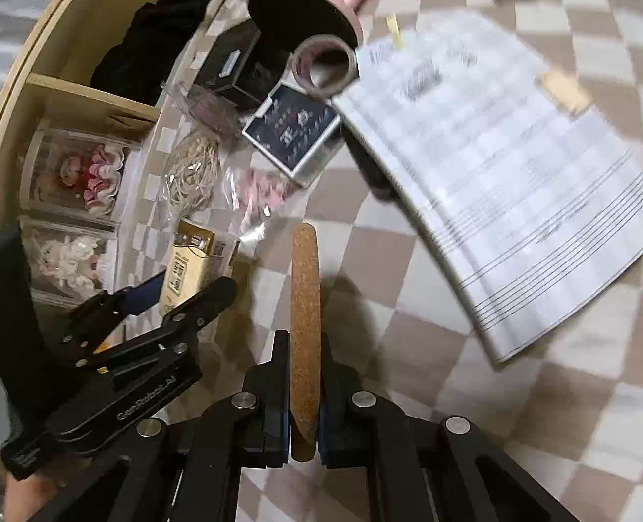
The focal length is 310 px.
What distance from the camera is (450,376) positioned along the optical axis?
0.125 metres

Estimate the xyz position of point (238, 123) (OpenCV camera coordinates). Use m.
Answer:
(-0.073, -0.124, 0.249)

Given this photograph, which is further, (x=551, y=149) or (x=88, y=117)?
(x=88, y=117)

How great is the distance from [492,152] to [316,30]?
163 mm

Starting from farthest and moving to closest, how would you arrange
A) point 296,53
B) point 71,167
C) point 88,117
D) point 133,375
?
point 71,167 → point 88,117 → point 296,53 → point 133,375

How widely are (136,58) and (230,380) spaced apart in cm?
54.8

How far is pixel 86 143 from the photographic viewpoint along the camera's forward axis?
1.280 ft

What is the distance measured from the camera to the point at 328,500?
14.2cm

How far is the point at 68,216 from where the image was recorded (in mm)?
402

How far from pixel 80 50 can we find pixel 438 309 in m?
0.797

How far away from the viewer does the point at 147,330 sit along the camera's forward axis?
33.8 centimetres

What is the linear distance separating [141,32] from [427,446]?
655 mm

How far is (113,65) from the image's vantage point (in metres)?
0.369

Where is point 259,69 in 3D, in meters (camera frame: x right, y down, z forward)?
(-0.052, -0.171, 0.231)

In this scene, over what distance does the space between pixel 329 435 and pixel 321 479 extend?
0.386ft

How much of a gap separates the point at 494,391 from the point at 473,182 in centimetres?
8.9

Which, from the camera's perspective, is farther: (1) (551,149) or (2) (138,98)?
(2) (138,98)

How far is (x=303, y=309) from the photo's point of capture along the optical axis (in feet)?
0.277

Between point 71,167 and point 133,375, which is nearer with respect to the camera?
point 133,375

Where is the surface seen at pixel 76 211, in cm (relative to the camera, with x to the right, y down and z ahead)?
(-43.7, -9.1, 41.4)

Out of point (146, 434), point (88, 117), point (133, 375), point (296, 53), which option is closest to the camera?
point (146, 434)

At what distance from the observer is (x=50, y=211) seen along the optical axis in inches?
14.77

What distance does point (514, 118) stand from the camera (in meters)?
0.100
